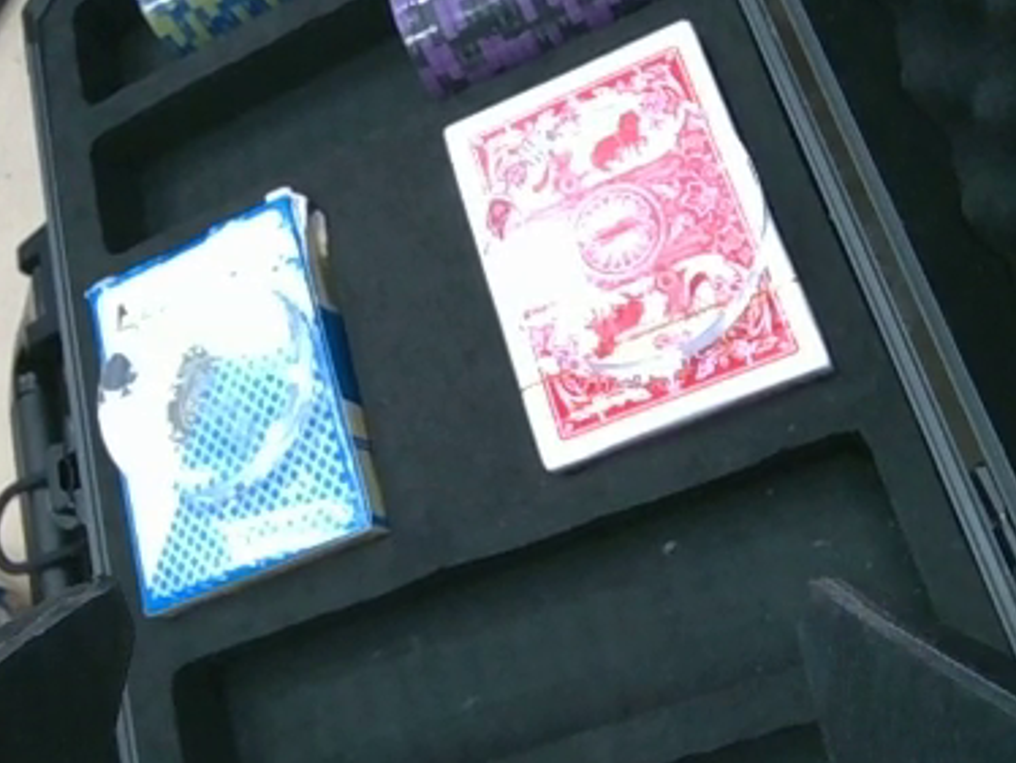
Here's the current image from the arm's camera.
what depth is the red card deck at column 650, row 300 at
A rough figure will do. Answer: About 0.26 metres.
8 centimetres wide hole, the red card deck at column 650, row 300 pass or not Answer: yes
